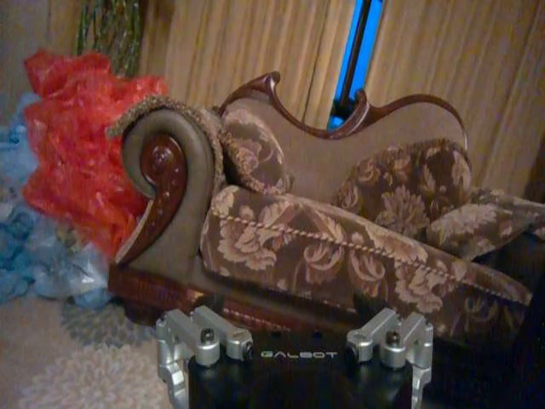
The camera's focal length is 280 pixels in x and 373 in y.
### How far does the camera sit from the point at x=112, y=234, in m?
1.006 m

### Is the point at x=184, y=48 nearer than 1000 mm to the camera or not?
nope

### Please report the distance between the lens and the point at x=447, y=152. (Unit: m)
1.626 m

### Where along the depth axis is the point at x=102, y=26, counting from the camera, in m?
1.688 m

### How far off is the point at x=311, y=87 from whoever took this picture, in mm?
2275 mm

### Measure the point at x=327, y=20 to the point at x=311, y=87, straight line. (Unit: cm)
40.9 cm

